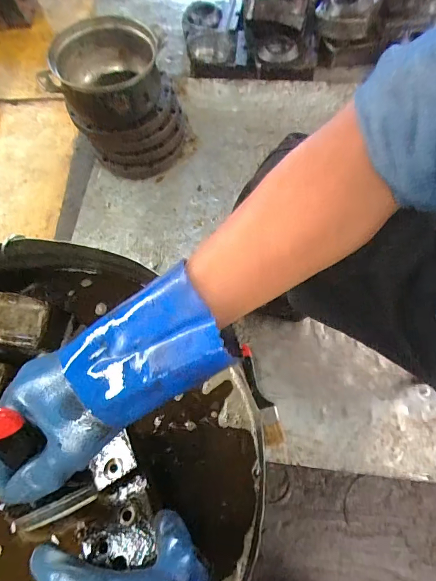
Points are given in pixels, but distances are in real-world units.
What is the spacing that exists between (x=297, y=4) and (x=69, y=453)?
1.48 meters

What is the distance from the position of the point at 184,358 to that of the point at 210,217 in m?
0.82

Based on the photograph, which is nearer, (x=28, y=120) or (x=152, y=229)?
(x=152, y=229)

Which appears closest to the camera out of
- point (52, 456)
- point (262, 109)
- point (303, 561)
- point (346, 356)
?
point (52, 456)

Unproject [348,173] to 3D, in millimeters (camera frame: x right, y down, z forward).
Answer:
(88, -79, 249)

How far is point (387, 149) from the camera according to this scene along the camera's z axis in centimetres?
23.4

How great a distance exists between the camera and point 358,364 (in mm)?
790

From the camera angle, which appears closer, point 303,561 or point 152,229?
point 303,561

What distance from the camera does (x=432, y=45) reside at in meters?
0.22

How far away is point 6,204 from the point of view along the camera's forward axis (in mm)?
1105

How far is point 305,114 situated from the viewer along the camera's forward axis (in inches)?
47.46

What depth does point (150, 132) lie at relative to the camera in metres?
1.00

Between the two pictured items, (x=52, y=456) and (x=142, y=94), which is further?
(x=142, y=94)

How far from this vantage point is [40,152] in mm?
1145

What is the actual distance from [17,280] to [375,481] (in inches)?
29.35

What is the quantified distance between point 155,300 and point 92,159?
37.65 inches

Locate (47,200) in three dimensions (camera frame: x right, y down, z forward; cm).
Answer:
(-51.1, -27.2, 110.8)

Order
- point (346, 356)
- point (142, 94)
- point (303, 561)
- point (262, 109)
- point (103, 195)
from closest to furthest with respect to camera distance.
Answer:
1. point (303, 561)
2. point (346, 356)
3. point (142, 94)
4. point (103, 195)
5. point (262, 109)

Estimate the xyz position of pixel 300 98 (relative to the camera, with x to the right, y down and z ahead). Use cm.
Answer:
(26.5, -62.2, 119.1)

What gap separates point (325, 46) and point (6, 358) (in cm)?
139.1

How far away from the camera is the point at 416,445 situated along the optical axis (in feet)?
2.40

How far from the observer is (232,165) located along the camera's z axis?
1123 millimetres

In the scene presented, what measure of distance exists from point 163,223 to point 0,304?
0.59m
